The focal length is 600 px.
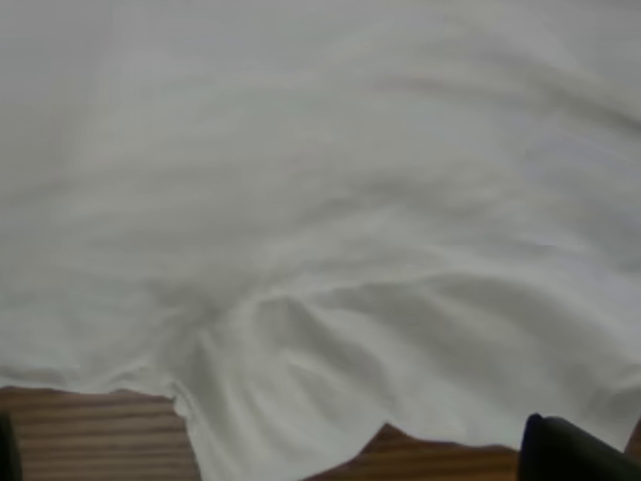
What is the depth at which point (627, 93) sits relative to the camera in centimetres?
18.7

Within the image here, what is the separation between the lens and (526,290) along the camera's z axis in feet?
0.717

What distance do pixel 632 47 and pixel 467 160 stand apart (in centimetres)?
5.8

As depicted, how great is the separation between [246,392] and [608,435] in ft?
0.469

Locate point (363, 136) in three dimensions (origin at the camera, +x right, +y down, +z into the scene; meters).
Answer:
(0.014, -0.036, 0.207)

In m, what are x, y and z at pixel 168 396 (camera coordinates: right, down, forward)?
(-0.069, 0.070, 0.271)

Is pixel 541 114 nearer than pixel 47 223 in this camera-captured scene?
Yes

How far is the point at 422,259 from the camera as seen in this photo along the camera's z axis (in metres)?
0.221

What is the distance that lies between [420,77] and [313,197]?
5.7 cm

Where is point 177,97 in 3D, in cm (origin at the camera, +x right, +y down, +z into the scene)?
(-5.2, -5.2, 21.3)

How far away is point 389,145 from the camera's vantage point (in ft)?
0.680

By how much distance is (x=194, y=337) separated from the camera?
25.4cm

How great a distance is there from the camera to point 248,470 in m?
0.270

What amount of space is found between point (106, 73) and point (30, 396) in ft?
0.553

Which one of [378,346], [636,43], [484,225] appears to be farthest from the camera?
[378,346]

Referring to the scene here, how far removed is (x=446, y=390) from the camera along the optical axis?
0.790 feet

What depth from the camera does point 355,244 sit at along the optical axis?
224 mm

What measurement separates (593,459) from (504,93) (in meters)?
0.139

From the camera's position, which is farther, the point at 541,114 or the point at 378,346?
the point at 378,346

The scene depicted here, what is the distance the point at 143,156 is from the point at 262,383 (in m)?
0.107

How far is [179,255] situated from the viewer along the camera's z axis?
24.0 cm

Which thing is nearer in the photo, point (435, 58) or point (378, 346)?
point (435, 58)

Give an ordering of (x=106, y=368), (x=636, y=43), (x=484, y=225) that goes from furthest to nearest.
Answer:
(x=106, y=368), (x=484, y=225), (x=636, y=43)
